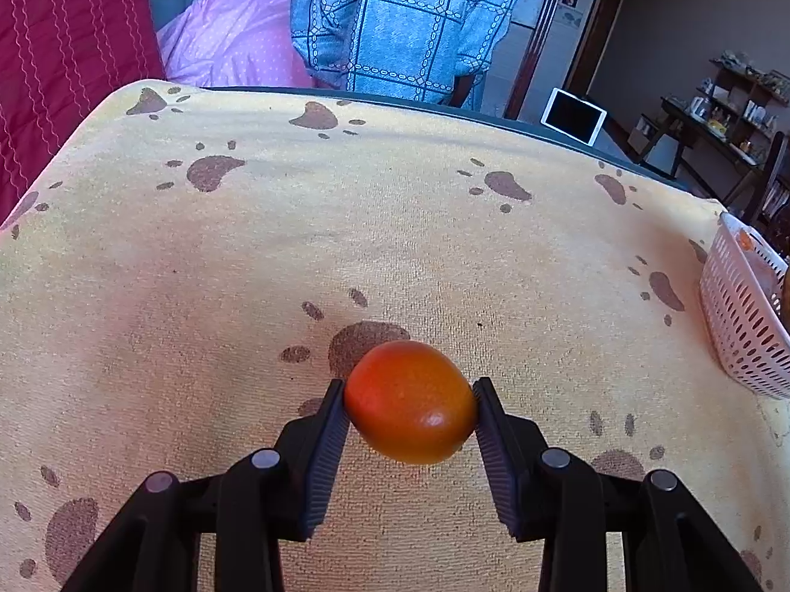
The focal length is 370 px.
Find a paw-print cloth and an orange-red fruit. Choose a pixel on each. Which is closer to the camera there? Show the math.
Paw-print cloth: at (208, 256), depth: about 17.8 cm
Orange-red fruit: at (408, 400), depth: about 9.8 cm
Comparison: 9.8 < 17.8
Closer: orange-red fruit
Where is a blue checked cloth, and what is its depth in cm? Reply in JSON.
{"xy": [388, 16], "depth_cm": 44.4}
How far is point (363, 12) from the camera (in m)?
0.428
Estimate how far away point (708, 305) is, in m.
0.242
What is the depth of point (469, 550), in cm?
11.9
